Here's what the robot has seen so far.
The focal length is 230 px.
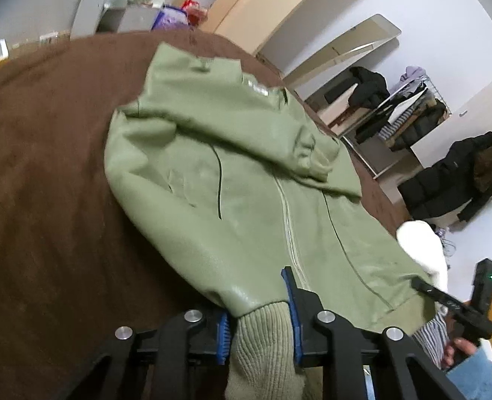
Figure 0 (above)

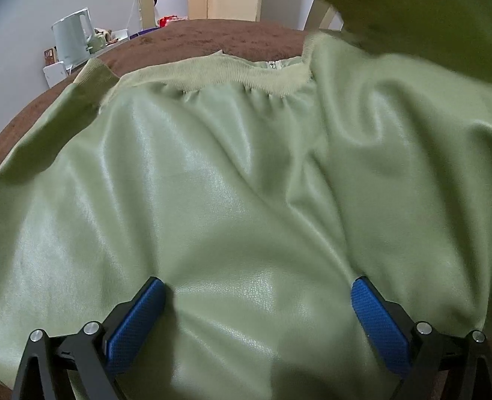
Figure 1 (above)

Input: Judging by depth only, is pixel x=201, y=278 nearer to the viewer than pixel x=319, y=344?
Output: No
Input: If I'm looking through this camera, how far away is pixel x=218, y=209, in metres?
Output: Maybe 0.117 metres.
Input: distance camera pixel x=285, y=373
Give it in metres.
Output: That's 0.079 metres.
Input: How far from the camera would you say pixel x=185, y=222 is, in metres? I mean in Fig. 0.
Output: Its depth is about 0.110 metres.
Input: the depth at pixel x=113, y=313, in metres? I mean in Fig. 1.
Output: About 0.074 metres from the camera.
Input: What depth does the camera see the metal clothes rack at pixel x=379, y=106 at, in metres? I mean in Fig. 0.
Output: About 1.632 metres.
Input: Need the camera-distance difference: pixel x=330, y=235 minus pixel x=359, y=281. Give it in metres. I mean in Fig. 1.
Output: Just about 0.020 metres.
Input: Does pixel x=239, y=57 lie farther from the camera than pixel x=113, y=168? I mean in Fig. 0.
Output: Yes
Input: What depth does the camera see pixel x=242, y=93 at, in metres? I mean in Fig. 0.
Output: Estimated at 0.383 metres.
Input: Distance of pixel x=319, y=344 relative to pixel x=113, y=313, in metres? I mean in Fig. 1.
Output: 0.090 metres
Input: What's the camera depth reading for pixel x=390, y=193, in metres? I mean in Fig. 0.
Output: I'd estimate 1.890 metres.
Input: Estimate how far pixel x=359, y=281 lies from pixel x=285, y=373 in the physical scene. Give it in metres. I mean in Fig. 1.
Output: Around 0.056 metres, point to point.
